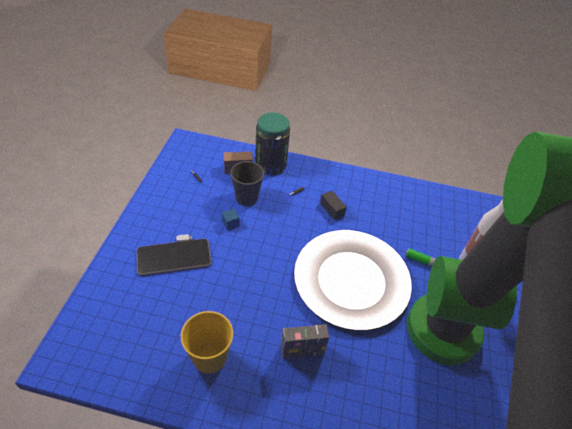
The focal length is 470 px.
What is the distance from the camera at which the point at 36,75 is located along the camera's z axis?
2520 millimetres

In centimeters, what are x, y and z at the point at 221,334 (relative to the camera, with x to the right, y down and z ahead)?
(-11.8, 22.0, 86.4)

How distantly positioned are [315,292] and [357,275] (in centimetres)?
10.5

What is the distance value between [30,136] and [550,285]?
90.71 inches

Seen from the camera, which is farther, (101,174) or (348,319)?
(101,174)

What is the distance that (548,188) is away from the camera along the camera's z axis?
49.8 centimetres

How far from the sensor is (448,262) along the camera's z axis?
80.7cm

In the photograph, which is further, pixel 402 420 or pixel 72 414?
pixel 72 414

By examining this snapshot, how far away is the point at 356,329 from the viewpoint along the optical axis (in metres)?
0.913

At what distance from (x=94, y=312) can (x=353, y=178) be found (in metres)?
0.682

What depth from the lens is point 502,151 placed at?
2372 mm

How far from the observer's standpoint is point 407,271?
1012 millimetres

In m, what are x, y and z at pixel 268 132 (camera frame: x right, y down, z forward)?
(-0.041, -0.190, 1.097)

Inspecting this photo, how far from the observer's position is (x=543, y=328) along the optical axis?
448 mm

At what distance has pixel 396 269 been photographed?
1018mm

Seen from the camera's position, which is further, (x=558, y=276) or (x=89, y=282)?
(x=89, y=282)

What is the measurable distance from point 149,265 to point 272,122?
1.413 feet

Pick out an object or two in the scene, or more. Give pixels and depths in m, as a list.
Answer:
- cup (247, 176): 1.127 m
- box (333, 205): 1.101 m
- plate (352, 279): 1.004 m
